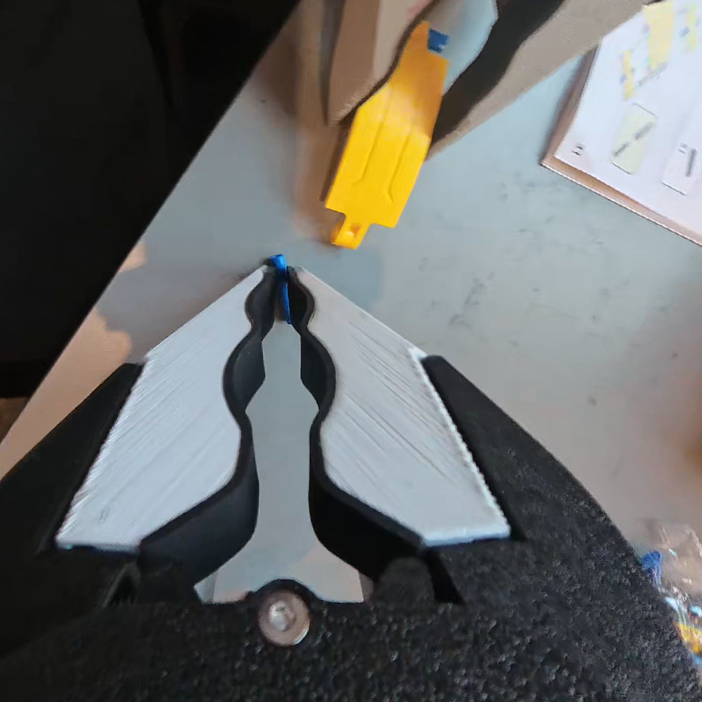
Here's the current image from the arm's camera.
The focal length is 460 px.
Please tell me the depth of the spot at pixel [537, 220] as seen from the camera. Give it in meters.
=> 0.182
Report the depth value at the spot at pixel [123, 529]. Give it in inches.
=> 2.5
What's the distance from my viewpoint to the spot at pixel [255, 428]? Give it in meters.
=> 0.171
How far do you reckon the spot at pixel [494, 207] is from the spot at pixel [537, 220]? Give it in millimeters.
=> 20
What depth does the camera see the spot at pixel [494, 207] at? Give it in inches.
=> 6.8
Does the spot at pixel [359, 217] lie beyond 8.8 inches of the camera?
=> No.
